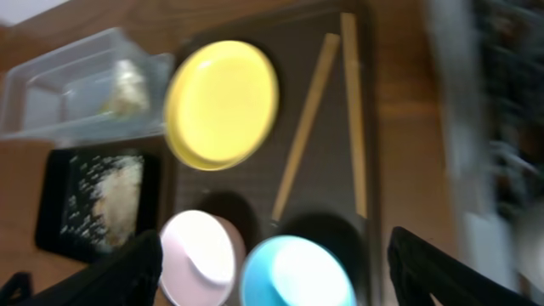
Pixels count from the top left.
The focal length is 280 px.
<question>fingertips to the blue bowl at 293,273, forward component along the gripper's axis only, in inches?</question>
<answer>6.2</answer>
<question>what in-plane offset gets the end effector aligned with the blue bowl at 293,273 in the wrist cam view
I need it in inches. Positive means right and down.</question>
<answer>[+1.1, +7.4]</answer>
